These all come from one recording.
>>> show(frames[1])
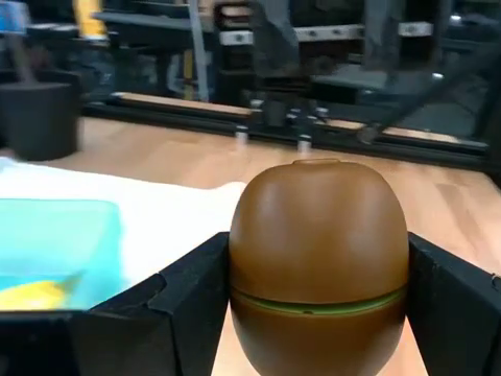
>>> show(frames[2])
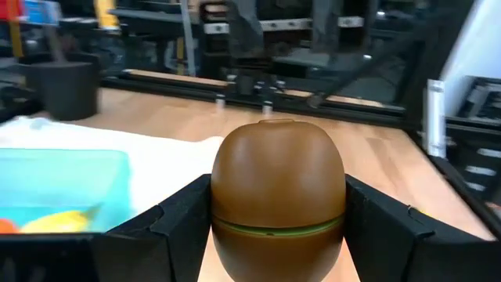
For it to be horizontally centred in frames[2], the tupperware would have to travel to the right.
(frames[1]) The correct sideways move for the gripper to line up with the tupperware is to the left.
